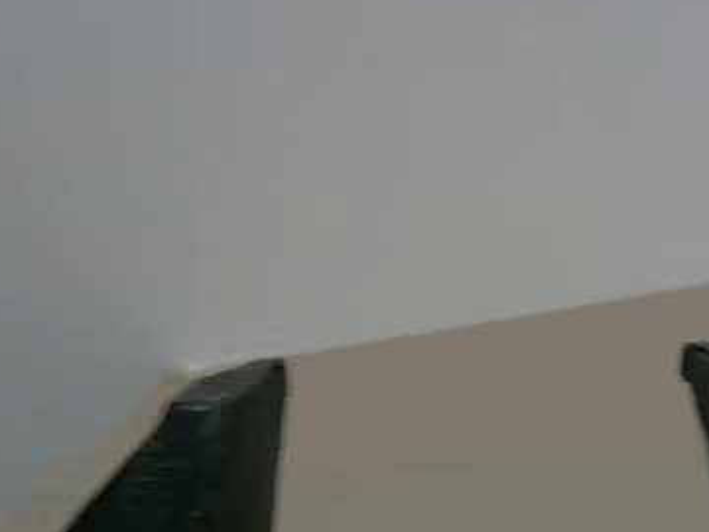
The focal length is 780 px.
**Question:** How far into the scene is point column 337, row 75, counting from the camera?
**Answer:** 589 millimetres

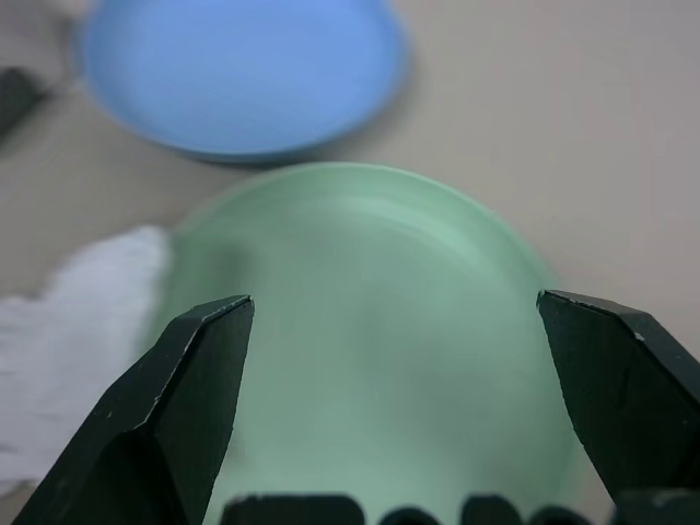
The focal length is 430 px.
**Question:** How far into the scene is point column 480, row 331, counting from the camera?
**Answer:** 202 millimetres

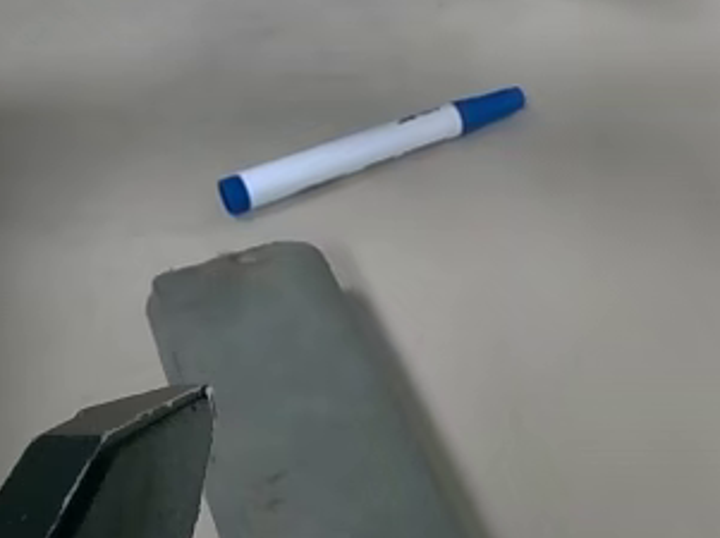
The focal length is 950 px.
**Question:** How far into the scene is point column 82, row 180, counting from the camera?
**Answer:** 362 millimetres

